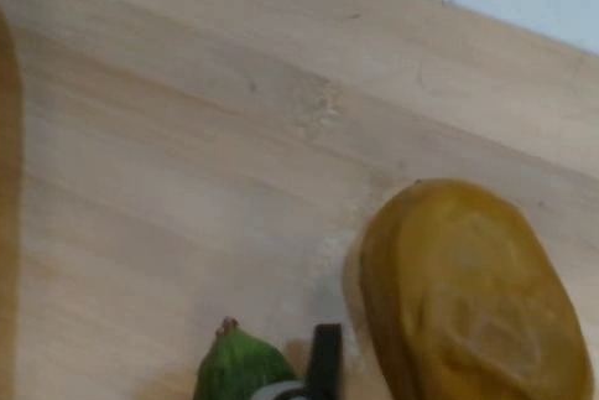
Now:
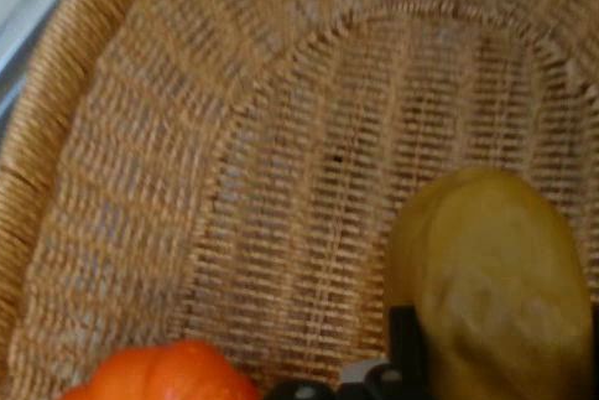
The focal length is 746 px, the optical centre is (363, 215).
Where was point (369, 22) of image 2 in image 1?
out of view
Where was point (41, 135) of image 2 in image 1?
out of view
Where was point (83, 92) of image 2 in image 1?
out of view
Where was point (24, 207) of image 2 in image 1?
out of view
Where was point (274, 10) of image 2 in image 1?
out of view
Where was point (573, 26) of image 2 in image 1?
out of view
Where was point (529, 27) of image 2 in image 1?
out of view
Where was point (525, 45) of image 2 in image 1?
out of view
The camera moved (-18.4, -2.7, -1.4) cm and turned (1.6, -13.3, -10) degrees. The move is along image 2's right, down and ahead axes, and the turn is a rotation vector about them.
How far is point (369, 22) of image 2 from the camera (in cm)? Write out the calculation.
In image 1: out of view, so can't triangulate
Depth ≈ 33.4 cm
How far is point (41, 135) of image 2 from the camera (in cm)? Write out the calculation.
In image 1: out of view, so can't triangulate
Depth ≈ 28.8 cm
